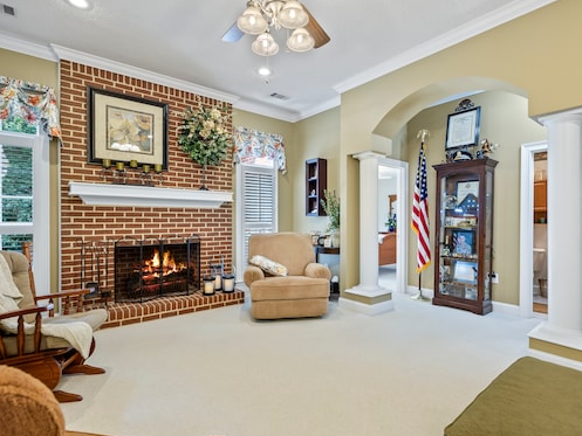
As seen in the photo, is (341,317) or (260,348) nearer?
(260,348)

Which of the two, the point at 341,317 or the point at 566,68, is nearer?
the point at 566,68

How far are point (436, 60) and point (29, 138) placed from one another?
437 centimetres

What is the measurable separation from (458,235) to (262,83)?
3.35m

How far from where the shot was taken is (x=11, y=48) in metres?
3.46

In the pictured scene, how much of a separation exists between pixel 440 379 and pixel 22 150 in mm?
4556

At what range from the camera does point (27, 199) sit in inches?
142

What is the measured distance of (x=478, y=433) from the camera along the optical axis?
1.19m

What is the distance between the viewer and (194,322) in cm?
372

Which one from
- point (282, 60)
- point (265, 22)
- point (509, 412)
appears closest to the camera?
point (509, 412)

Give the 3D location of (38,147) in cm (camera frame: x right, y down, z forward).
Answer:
(-275, -77, 365)

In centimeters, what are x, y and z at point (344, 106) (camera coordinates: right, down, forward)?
(72, -147, 432)

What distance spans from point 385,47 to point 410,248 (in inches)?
116

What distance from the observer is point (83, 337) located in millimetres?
2212

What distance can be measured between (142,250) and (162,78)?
7.37 ft

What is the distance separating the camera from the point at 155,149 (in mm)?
4329

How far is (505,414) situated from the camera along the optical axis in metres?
1.28

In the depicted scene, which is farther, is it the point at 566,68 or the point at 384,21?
the point at 384,21

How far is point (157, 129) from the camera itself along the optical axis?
4.34 meters

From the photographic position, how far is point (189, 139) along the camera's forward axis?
452 centimetres

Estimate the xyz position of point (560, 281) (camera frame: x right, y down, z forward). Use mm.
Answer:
(2110, 493, 2534)

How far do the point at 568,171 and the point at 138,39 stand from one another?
409 centimetres

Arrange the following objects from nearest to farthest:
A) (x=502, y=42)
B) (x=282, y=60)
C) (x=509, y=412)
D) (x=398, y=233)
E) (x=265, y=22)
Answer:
1. (x=509, y=412)
2. (x=265, y=22)
3. (x=502, y=42)
4. (x=282, y=60)
5. (x=398, y=233)
